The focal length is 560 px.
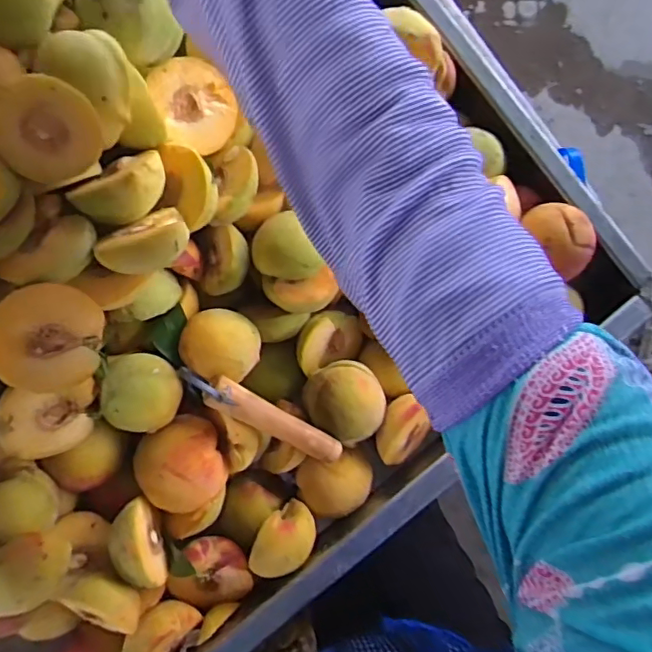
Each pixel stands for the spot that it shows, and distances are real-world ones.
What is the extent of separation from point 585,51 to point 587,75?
55mm

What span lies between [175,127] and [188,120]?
0.011 m

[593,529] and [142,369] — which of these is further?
[142,369]

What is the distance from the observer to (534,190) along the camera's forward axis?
1.701ft

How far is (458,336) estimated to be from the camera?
21.2 centimetres

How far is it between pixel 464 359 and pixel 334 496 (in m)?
0.277

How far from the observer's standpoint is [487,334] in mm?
209

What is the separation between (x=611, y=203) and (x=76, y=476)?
1.094m

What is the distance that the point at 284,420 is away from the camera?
0.418 m

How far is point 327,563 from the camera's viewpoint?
0.432 metres

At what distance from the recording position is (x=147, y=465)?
415 millimetres

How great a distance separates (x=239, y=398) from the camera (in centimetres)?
40.0

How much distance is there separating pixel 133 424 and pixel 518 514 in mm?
278

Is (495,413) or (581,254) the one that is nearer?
(495,413)

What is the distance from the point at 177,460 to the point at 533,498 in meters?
0.277

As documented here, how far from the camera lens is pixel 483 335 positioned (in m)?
0.209

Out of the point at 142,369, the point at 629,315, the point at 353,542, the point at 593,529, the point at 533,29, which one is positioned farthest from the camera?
the point at 533,29

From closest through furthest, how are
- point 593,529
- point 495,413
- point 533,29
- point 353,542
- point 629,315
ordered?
1. point 593,529
2. point 495,413
3. point 353,542
4. point 629,315
5. point 533,29

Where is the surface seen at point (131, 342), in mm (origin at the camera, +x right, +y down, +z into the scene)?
(-139, 12, 402)

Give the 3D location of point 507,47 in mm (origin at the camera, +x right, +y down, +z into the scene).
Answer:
(344, -528, 1064)

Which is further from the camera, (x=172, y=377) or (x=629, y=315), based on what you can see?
(x=629, y=315)

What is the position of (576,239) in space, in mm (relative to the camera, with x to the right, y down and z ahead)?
(210, -72, 470)

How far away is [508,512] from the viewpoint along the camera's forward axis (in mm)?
212
